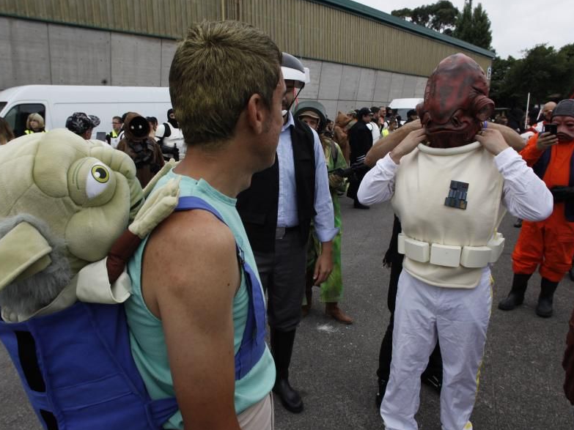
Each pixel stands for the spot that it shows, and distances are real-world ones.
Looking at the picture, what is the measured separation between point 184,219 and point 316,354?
2.60m

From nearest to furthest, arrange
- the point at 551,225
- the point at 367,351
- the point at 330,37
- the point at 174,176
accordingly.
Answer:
the point at 174,176 < the point at 367,351 < the point at 551,225 < the point at 330,37

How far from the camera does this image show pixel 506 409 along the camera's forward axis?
2.61m

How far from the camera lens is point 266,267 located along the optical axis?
2.47 meters

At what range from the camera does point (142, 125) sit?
501 centimetres

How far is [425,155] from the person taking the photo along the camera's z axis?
2044mm

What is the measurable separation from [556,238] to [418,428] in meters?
2.42

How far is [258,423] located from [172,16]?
1514 cm

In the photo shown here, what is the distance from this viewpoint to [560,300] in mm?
4302

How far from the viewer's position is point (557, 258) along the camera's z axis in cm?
388

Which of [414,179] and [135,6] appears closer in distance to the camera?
[414,179]

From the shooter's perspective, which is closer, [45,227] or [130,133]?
[45,227]

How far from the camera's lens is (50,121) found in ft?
26.1

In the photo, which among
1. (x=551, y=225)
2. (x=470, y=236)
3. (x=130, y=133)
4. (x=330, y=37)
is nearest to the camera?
(x=470, y=236)

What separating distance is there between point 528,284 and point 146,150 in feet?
15.0

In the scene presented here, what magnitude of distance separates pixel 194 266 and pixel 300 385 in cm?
229

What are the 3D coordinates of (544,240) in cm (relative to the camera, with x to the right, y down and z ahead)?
(238, 24, 397)

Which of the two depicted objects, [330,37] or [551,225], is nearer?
[551,225]

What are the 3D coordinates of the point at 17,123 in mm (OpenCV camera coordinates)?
(-4967, -1688, 7703)

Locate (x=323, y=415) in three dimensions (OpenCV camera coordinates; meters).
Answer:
(0.22, 1.20, 2.54)

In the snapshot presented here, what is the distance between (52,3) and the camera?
37.1ft

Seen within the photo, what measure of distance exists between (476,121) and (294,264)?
127 centimetres

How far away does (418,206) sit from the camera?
78.8 inches
